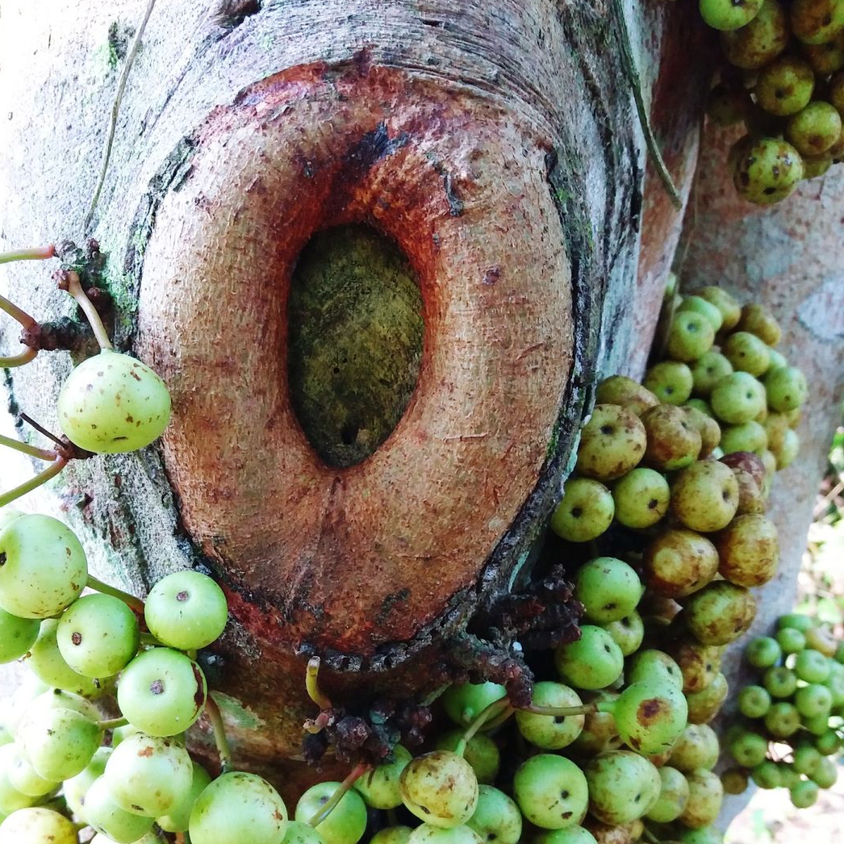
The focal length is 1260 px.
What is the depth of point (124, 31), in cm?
37.6
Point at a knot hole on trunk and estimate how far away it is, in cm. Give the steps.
Location: (351, 339)
Edges: (346, 466), (360, 223)
Size in pixels = sqrt((360 - 346)^2 + (466 - 223)^2) = 243 px
Actual size: about 7.2 cm
Depth = focal length * actual size / size in pixels = 1260 * 7.2 / 243 = 37.3 cm
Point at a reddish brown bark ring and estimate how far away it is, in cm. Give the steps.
Location: (465, 372)
Edges: (337, 649), (374, 71)
Size in pixels = sqrt((374 - 337)^2 + (649 - 71)^2) = 579 px
Actual size: about 16.1 cm
Depth = focal length * actual size / size in pixels = 1260 * 16.1 / 579 = 35.0 cm
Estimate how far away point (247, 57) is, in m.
0.345
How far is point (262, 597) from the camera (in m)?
0.365
